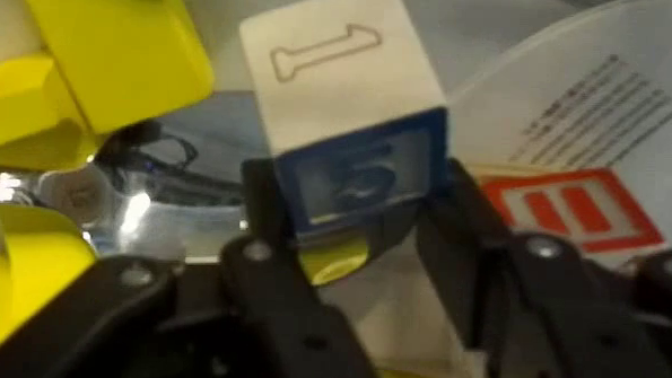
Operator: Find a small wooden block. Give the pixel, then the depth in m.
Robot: (342, 62), 0.143 m
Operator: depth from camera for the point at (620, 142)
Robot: 0.214 m
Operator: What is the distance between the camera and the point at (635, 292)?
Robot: 0.133 m
